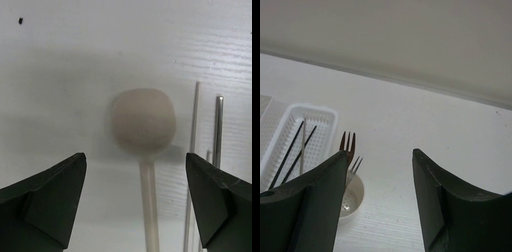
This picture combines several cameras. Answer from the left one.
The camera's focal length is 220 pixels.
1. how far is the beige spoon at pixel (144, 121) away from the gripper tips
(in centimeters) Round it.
Looks like 3 cm.
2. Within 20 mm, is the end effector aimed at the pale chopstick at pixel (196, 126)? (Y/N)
N
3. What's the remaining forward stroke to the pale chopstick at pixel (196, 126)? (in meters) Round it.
Roughly 0.02 m ahead of the tips.
